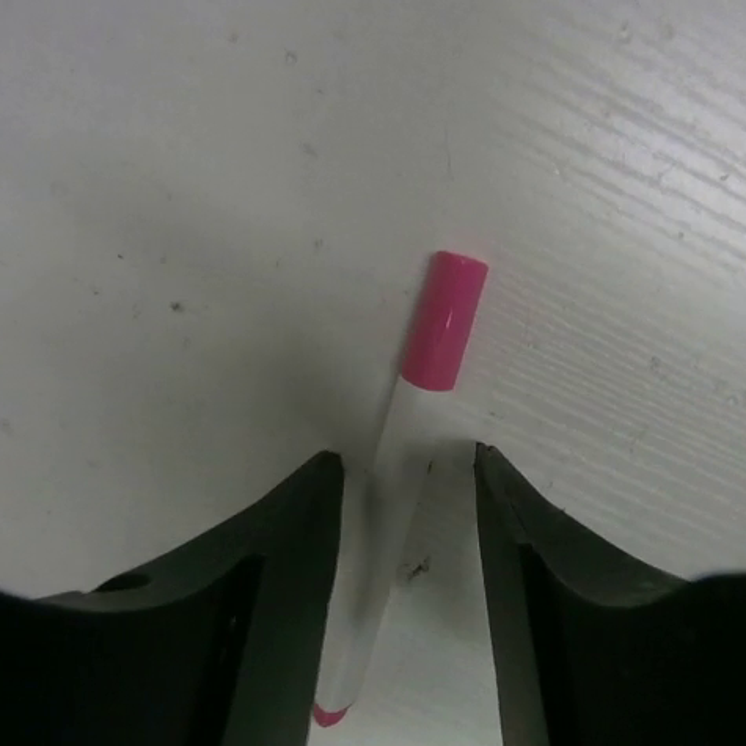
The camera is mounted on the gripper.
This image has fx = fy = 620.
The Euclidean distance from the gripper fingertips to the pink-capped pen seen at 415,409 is 0.5 in.
